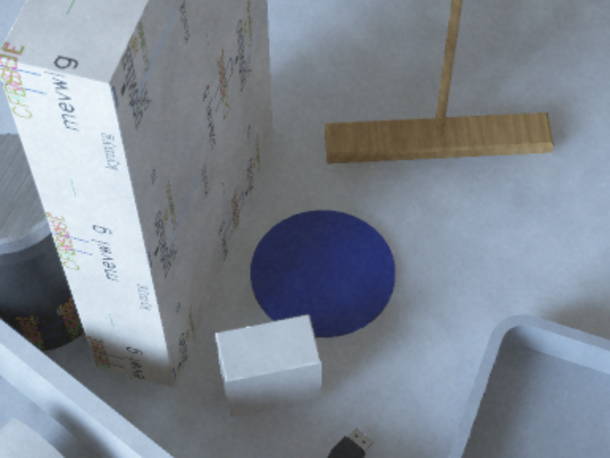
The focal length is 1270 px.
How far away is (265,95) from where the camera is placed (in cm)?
86.7

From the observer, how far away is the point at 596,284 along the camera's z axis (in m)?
0.857

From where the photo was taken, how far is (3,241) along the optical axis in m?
0.718

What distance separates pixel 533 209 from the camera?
889 mm

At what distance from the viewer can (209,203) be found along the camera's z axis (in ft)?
2.582

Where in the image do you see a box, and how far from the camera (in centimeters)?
(144, 116), 61.6 centimeters

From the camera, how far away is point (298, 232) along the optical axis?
87.6 centimetres

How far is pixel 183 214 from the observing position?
2.395 feet
